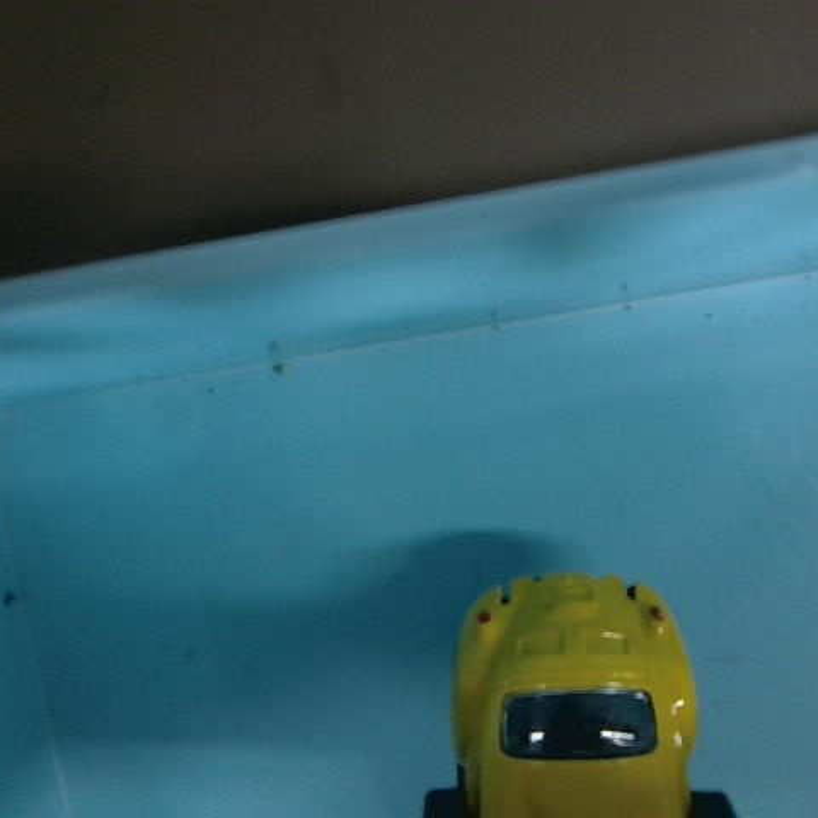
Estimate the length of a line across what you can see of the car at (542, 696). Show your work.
True span: about 4.0 cm
Endpoints: (454, 696), (696, 696)
Apparent span = 696 - 454 = 242 px
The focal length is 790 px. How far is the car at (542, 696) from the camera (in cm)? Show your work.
Depth = focal length * true span / apparent span = 790 * 4.0 / 242 = 13.1 cm
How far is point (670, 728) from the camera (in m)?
0.122
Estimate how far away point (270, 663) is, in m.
0.195
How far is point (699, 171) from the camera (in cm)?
17.9
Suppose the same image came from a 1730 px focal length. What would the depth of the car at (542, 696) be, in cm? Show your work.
Depth = focal length * true span / apparent span = 1730 * 4.0 / 242 = 28.6 cm
